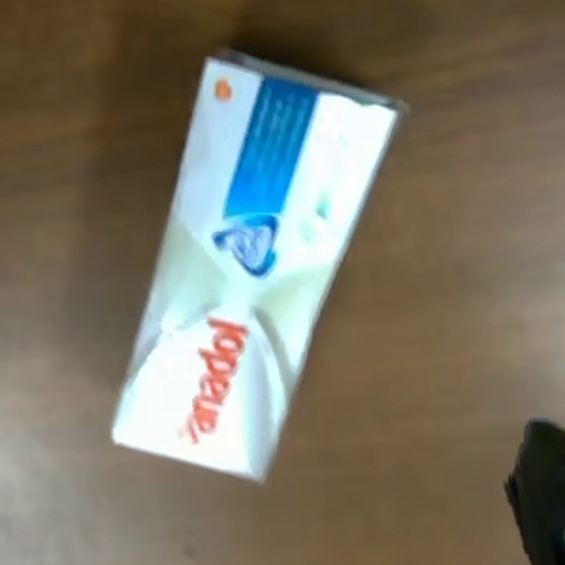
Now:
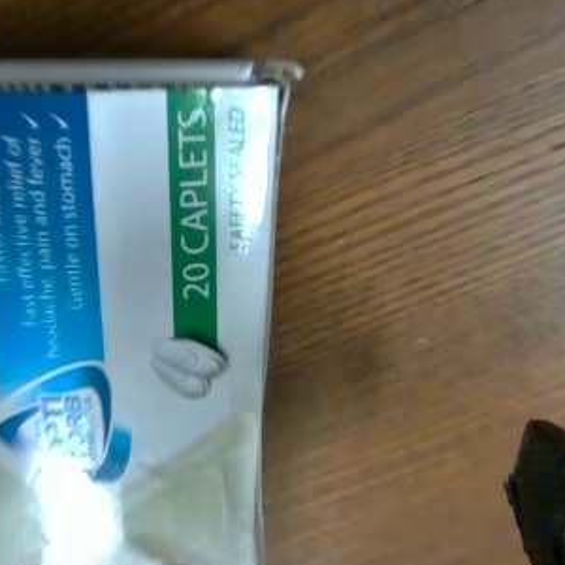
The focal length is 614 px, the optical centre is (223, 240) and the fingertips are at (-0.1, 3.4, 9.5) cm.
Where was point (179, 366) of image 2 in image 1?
[311, 229]
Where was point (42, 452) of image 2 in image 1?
[231, 253]
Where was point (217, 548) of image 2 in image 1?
[291, 329]
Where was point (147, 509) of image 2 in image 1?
[268, 298]
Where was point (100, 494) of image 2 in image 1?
[249, 282]
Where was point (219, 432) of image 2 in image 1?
[316, 268]
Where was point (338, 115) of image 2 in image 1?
[411, 133]
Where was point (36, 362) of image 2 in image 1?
[248, 207]
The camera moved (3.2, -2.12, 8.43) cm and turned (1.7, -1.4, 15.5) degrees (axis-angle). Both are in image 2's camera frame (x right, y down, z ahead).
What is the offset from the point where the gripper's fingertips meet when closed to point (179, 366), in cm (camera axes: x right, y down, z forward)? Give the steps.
Same point in image 1: (311, 229)
Lens distortion: small
Without the rotation = (311, 229) rotated by (-1.7, 1.4, -15.5) degrees = (322, 222)
Parallax in y = 222 - 366 = -144 px
Pixels from centre = 222 - 240 = -18 px
Depth = (focal length · move down - pixels from centre · move ahead) / parallax = (614 · (-2.12) - (-18) · 8.43) / (-144) = (-1301.68 - (-151.74)) / (-144) = -1149.94 / (-144) = 8.0 cm
Right of the camera = (x - centre x) · depth / focal length = (179 - 223) · 8.0 / 614 = -0.6 cm
Down from the camera = (y - centre y) · depth / focal length = (366 - 240) · 8.0 / 614 = 1.6 cm
Offset = (right, down, depth) - fingertips = (-0.6, 1.6, 8.0) - (-0.1, 3.4, 9.5) = (-0.5, -1.8, -1.5) cm
Would the fingertips close on that exact spot? no
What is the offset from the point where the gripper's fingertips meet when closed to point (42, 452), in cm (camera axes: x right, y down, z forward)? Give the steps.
Same point in image 1: (231, 253)
Lens distortion: small
Without the rotation = (231, 253) rotated by (-1.7, 1.4, -15.5) degrees = (251, 266)
Parallax in x = 251 - 42 = 209 px
Pixels from centre = 251 - 223 = 28 px
Depth = (focal length · move right - pixels from centre · move ahead) / parallax = (614 · 3.2 - 28 · 8.43) / 209 = (1964.8 - 236.04) / 209 = 1728.76 / 209 = 8.3 cm
Right of the camera = (x - centre x) · depth / focal length = (42 - 223) · 8.3 / 614 = -2.4 cm
Down from the camera = (y - centre y) · depth / focal length = (452 - 240) · 8.3 / 614 = 2.9 cm
Offset = (right, down, depth) - fingertips = (-2.4, 2.9, 8.3) - (-0.1, 3.4, 9.5) = (-2.3, -0.5, -1.2) cm
Would the fingertips close on that exact spot? maybe
